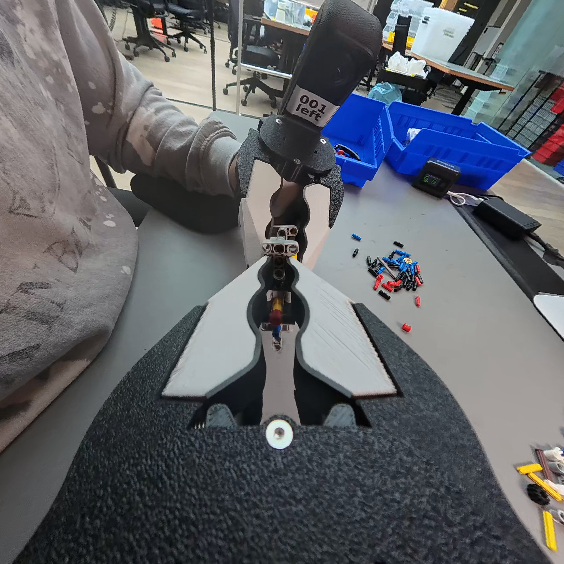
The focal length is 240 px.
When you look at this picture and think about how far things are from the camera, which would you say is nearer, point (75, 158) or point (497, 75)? Point (75, 158) sits closer.
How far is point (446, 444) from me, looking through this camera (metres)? 0.054 metres.
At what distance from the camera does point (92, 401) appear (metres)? 0.182 metres from the camera.
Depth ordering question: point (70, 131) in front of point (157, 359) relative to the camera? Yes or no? No
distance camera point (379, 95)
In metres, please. The camera is 2.091 metres from point (379, 95).
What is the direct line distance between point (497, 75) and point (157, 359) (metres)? Around 6.783 metres.
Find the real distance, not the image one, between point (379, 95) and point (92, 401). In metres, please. It comes to 2.771 metres.
